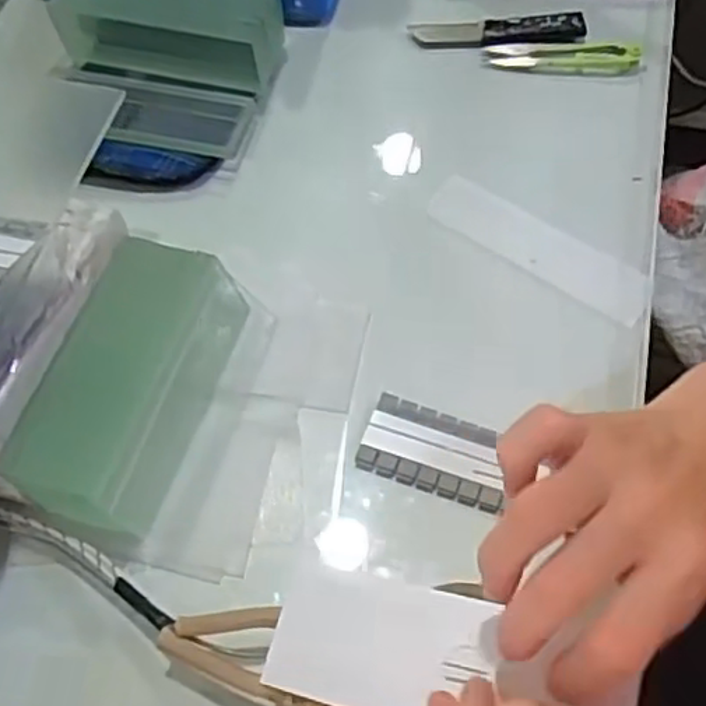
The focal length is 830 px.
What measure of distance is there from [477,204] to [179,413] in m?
0.218

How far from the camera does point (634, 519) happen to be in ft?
0.883

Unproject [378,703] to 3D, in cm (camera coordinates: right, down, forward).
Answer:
(1.0, 13.4, 31.5)

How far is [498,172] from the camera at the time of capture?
51.8 cm

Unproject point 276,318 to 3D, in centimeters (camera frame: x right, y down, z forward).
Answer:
(-4.2, -1.9, 45.8)

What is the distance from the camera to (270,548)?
397 millimetres

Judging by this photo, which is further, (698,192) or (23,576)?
(698,192)

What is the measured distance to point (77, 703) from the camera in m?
0.364

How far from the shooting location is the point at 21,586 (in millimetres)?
392

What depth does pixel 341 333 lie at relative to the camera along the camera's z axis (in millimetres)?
461

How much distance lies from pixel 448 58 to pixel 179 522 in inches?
14.32

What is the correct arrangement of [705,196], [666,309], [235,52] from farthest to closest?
[705,196], [666,309], [235,52]

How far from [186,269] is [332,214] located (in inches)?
4.27

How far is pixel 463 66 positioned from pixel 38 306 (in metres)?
0.332

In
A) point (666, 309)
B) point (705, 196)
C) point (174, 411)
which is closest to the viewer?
point (174, 411)

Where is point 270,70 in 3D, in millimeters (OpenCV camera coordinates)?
(-54, -186, 558)

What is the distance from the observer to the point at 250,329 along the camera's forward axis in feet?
1.483

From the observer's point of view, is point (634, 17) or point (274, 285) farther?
point (634, 17)

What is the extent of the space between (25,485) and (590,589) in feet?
0.881

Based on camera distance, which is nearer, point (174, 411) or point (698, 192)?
point (174, 411)

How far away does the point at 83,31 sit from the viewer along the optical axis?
1.801 ft

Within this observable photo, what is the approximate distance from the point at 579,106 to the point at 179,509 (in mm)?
364

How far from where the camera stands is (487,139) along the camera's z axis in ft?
1.746
